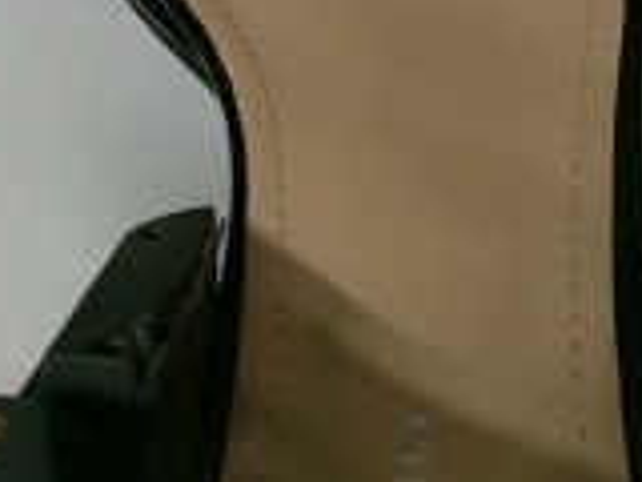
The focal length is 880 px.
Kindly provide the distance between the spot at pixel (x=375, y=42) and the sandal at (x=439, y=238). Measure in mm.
26 millimeters
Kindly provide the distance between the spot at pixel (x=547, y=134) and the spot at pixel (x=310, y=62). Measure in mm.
30 millimeters
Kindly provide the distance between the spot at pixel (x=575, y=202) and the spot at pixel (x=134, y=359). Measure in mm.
52 millimeters
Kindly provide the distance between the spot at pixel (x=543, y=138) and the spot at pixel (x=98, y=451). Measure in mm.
60 millimeters
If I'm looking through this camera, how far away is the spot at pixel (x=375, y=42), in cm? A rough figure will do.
11 centimeters
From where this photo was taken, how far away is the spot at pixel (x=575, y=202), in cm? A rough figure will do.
10 centimeters
